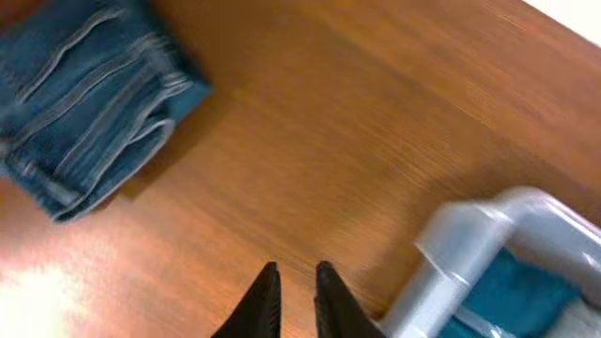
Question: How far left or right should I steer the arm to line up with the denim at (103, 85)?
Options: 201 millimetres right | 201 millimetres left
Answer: 201 millimetres left

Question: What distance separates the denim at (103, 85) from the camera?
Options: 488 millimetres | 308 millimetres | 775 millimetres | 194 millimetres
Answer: 308 millimetres

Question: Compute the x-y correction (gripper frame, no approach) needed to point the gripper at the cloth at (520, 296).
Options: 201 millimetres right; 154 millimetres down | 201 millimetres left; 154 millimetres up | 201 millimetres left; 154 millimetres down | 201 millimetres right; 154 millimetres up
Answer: 201 millimetres right; 154 millimetres down

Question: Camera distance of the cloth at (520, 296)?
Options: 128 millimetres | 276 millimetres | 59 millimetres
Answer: 276 millimetres

